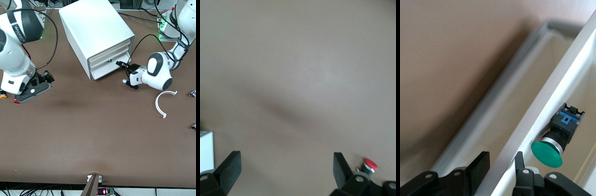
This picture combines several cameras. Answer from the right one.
| three-part gripper move to the green-capped button at <558, 139> (inches; count right and down and forward as positive) | (2.5, -0.7, 0.4) |
